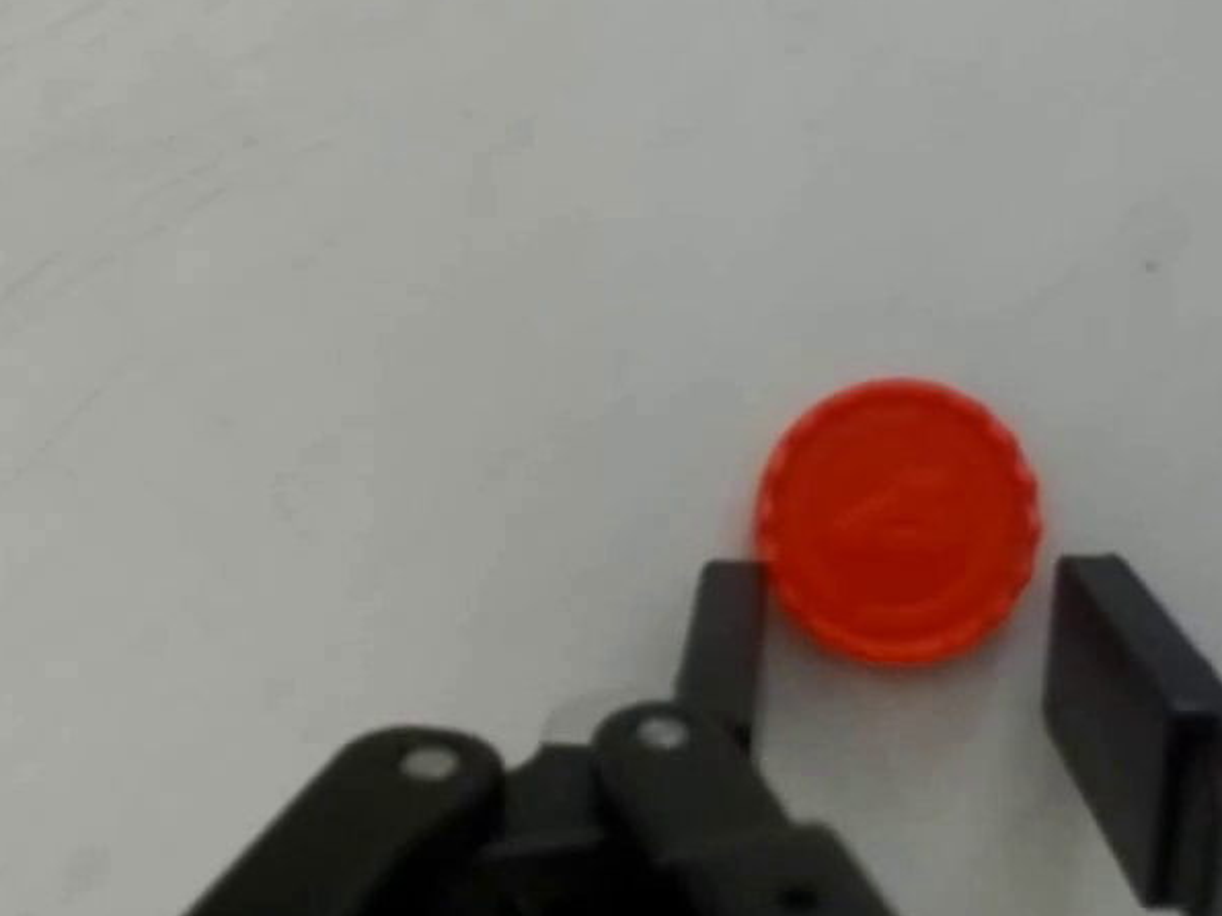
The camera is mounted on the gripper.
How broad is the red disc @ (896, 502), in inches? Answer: Just about 1.2 in.
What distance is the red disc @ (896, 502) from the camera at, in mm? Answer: 166 mm or so.
